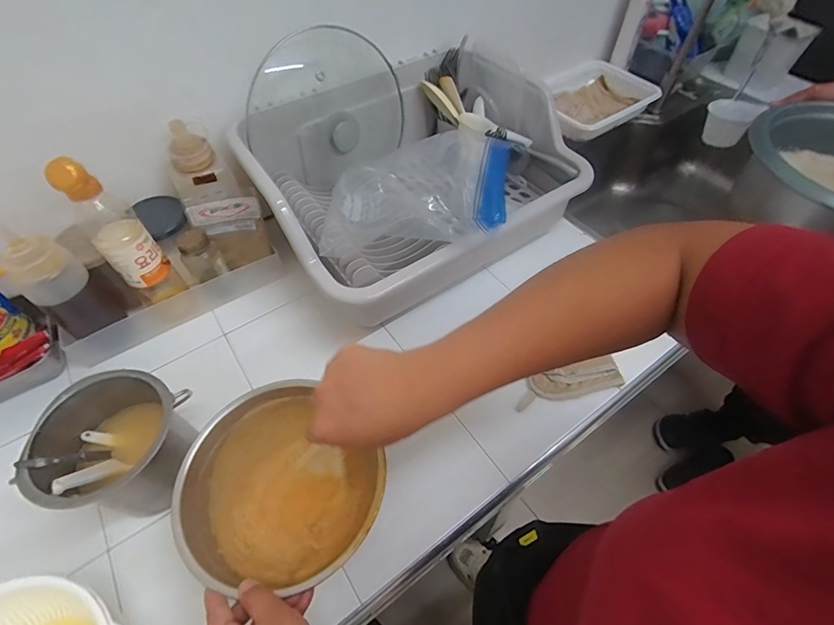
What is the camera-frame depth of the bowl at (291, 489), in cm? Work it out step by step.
Opposite edges: (281, 381), (281, 597)
Physical span across the view ≈ 22.1 cm
Span in the image = 597 - 381 = 216 px
Focal length ≈ 410 px
Distance = focal length · physical span / span in the image = 410 · 22.1 / 216 = 41.9 cm
